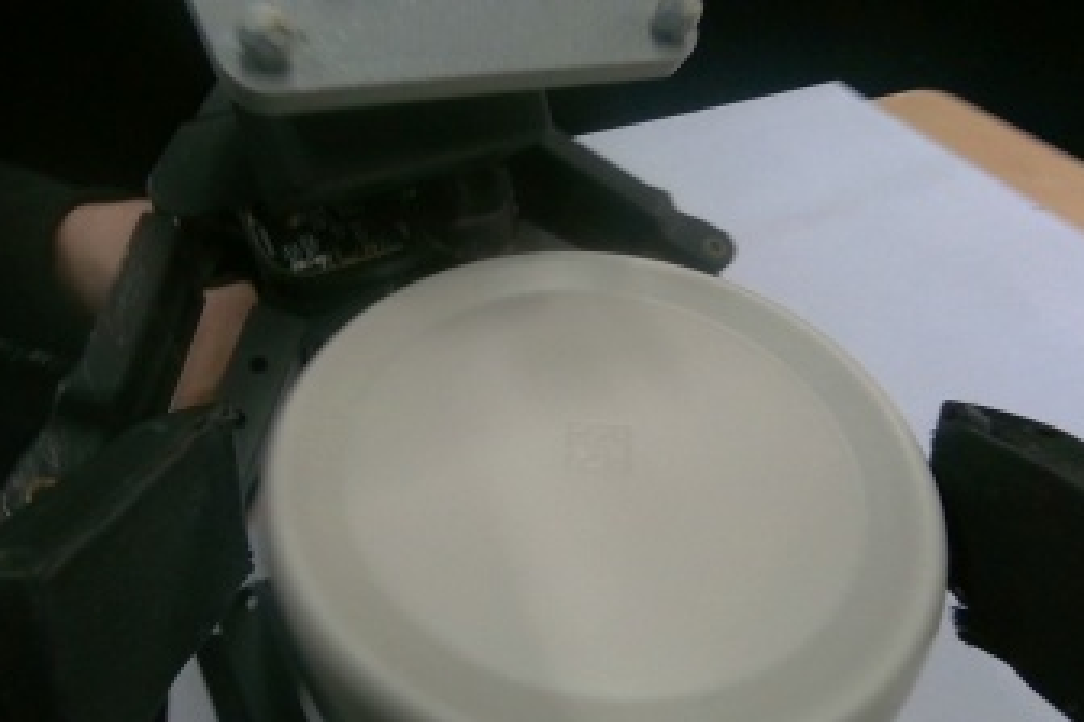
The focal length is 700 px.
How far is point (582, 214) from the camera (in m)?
0.143
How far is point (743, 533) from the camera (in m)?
0.074
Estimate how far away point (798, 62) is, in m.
0.835
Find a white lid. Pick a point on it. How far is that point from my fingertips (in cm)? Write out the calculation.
Where the fingertips would meet: pixel (570, 427), depth ≈ 11.2 cm
White lid: pixel (604, 523), depth ≈ 7.5 cm
Forward = object depth − fingertip depth = 7.5 − 11.2 = -3.7 cm
Right of the fingertips ≈ 0.1 cm
Down from the fingertips ≈ 0.8 cm
Total distance = √(forward² + right² + down²) = √((-3.7)² + 0.1² + 0.8²) = 3.8 cm
